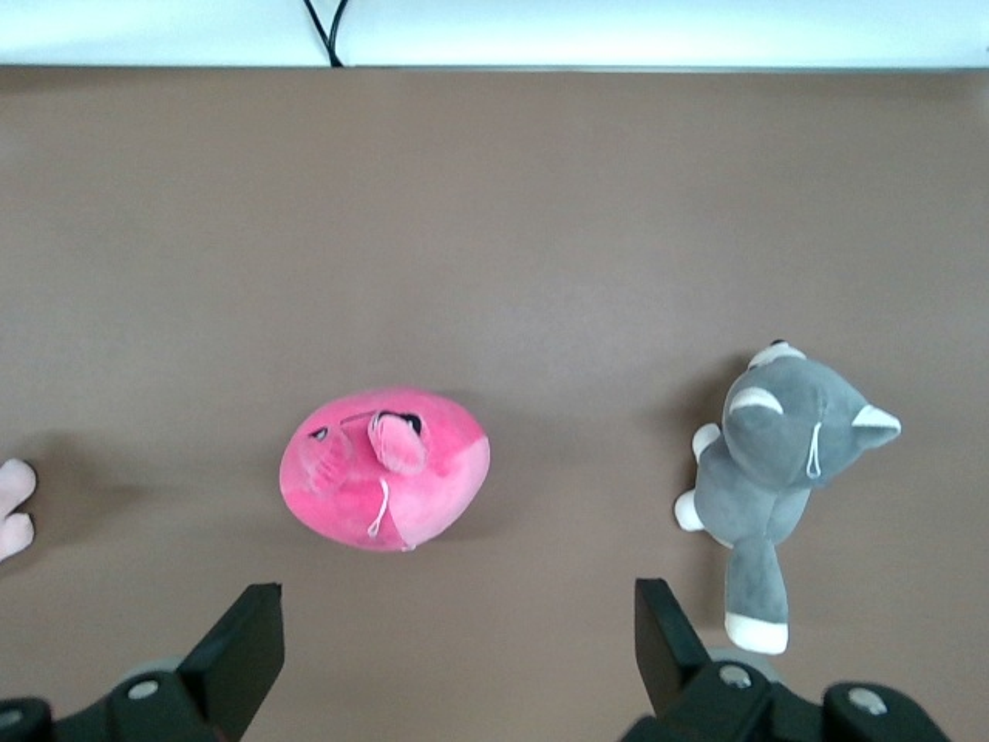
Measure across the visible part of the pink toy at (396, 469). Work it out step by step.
Real span ≈ 17.4 cm
Edge pixels: (282, 469), (487, 469)
Apparent span = 487 − 282 = 205 px
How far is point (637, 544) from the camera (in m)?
0.631
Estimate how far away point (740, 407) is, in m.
0.494
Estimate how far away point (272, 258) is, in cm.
62.9
